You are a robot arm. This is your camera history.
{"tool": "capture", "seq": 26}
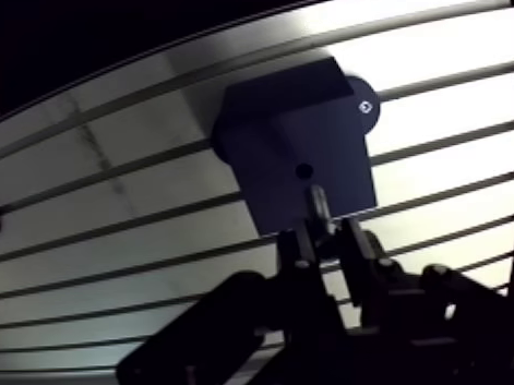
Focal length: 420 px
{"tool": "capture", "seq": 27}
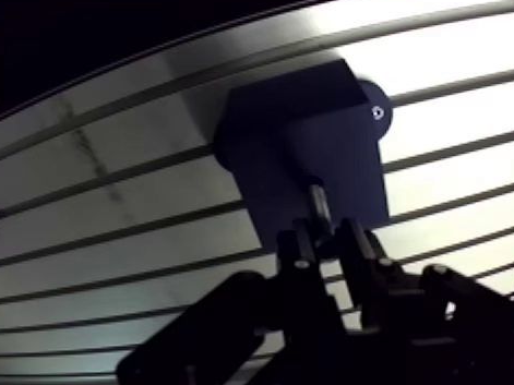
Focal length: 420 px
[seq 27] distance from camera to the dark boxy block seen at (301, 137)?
198mm.
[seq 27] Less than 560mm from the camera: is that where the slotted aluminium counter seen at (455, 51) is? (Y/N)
Y.
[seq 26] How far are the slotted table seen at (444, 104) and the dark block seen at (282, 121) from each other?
144mm.
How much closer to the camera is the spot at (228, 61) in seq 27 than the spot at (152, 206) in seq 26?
78mm.
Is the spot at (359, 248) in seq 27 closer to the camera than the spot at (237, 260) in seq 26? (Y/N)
Y.
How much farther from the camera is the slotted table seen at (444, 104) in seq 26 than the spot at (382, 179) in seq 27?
68mm.
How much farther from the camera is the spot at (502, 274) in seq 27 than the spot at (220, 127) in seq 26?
138mm.
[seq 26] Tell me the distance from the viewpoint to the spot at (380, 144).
299mm.
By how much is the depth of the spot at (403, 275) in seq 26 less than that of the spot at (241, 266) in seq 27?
215mm.
